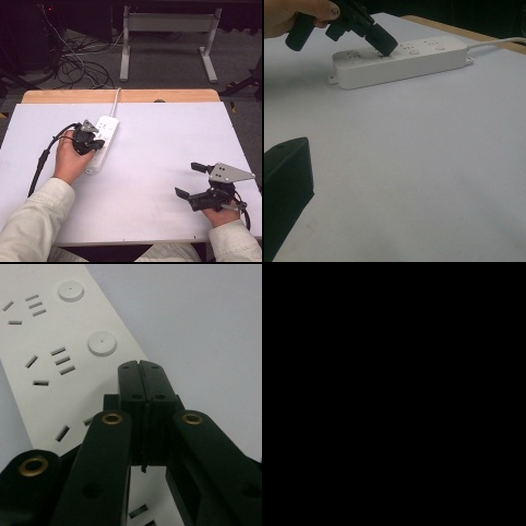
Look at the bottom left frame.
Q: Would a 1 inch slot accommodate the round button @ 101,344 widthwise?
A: yes
